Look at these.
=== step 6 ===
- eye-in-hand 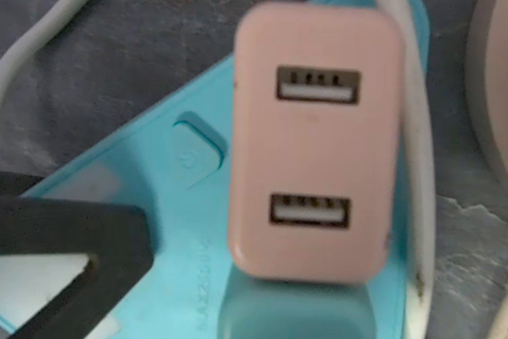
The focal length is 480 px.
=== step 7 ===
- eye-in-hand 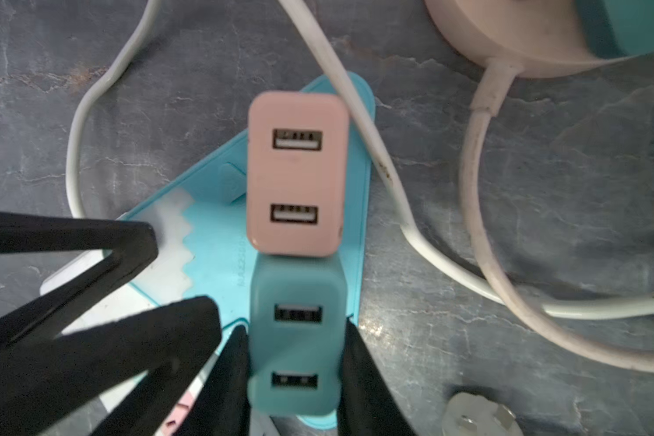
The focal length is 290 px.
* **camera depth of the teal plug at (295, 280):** 7.6 centimeters
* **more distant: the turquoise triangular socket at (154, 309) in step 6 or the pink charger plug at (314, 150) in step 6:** the turquoise triangular socket
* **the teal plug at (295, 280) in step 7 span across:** 2.5 centimeters
